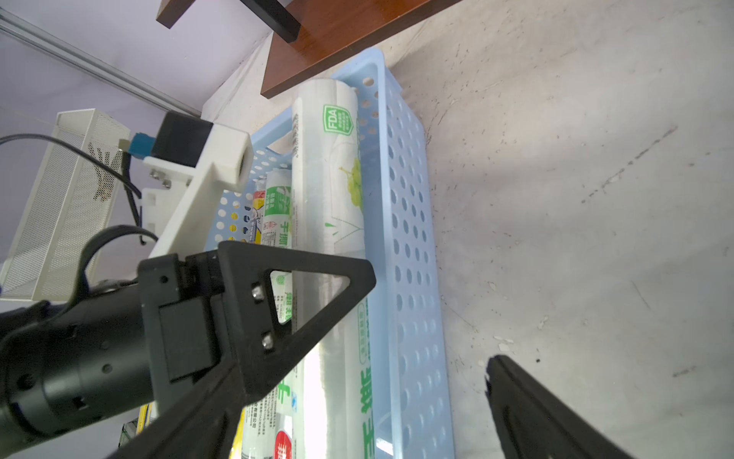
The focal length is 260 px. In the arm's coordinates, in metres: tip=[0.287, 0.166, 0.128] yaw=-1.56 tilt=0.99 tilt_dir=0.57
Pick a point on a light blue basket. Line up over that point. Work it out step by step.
Light blue basket: pixel (411, 408)
Spot straight below the gripper: (466, 347)
Offset right in the picture ≈ -0.010 m
Offset up in the picture ≈ -0.024 m
Picture right, in the arm's axes = (cos(yaw), sin(yaw)) = (cos(-1.56), sin(-1.56)) = (0.011, -1.000)
Picture up, in the arm's axes = (-sin(yaw), cos(yaw)) = (1.000, 0.011)
Move = offset right × picture right + offset up × picture up = -0.010 × (0.011, -1.000) + (-0.024) × (1.000, 0.011) = (-0.024, 0.010) m
Target = tip + move = (0.287, 0.166) + (-0.024, 0.010) = (0.263, 0.176) m
Distance to move = √((-0.024)² + 0.010²) = 0.026 m
Lined up to begin with (within 0.02 m)? 0.026 ≥ 0.02, so no
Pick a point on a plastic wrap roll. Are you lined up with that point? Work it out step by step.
Plastic wrap roll: pixel (335, 427)
Spot straight below the gripper: (466, 347)
Offset right in the picture ≈ -0.045 m
Offset up in the picture ≈ -0.035 m
Picture right, in the arm's axes = (cos(yaw), sin(yaw)) = (cos(-1.56), sin(-1.56)) = (0.011, -1.000)
Picture up, in the arm's axes = (-sin(yaw), cos(yaw)) = (1.000, 0.011)
Move = offset right × picture right + offset up × picture up = -0.045 × (0.011, -1.000) + (-0.035) × (1.000, 0.011) = (-0.035, 0.045) m
Target = tip + move = (0.287, 0.166) + (-0.035, 0.045) = (0.252, 0.211) m
Distance to move = √((-0.035)² + 0.045²) = 0.057 m
Lined up (within 0.02 m)? 0.057 ≥ 0.02, so no
